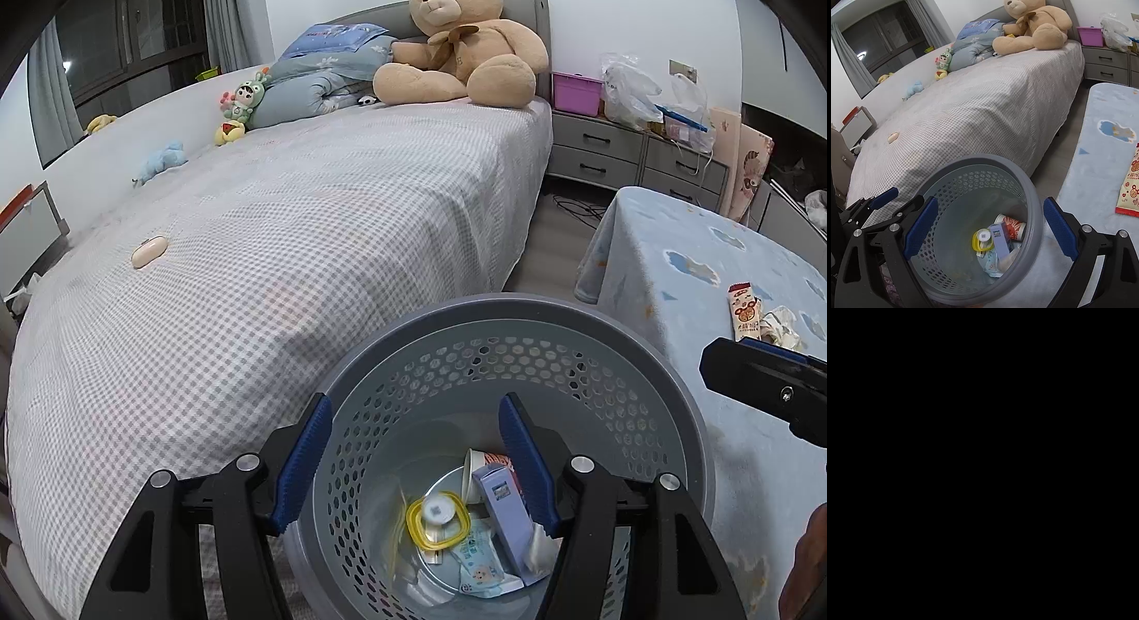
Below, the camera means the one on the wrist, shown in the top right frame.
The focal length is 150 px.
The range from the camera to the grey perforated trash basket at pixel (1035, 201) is 16.1 centimetres.
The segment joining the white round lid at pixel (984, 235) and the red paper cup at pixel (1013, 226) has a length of 10.0 centimetres.
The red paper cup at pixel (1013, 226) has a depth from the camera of 34.0 centimetres.
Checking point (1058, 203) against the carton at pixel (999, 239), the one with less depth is point (1058, 203).
